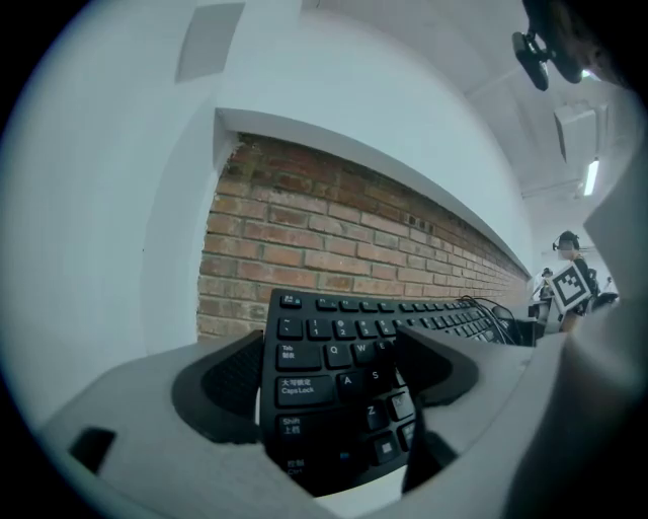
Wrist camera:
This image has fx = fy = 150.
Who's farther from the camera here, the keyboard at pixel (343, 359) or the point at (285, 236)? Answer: It would be the point at (285, 236).
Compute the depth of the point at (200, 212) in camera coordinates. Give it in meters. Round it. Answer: That's 0.34 m.
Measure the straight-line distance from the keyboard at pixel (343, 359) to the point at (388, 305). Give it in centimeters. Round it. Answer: Somewhere around 6 cm.
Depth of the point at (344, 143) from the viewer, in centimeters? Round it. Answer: 37 cm, roughly.
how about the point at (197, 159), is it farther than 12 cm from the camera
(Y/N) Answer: Y
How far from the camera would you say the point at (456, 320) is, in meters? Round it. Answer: The point at (456, 320) sits about 0.13 m away.
